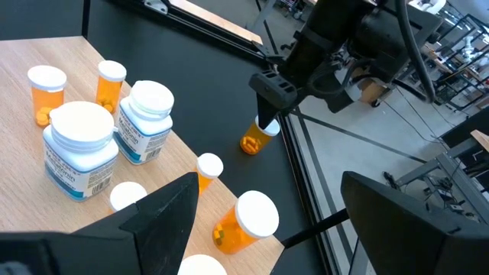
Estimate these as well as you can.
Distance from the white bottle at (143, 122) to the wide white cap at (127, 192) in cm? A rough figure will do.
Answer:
About 7 cm.
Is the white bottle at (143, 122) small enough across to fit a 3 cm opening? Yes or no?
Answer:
No.
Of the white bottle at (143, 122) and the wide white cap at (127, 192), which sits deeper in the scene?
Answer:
The white bottle.
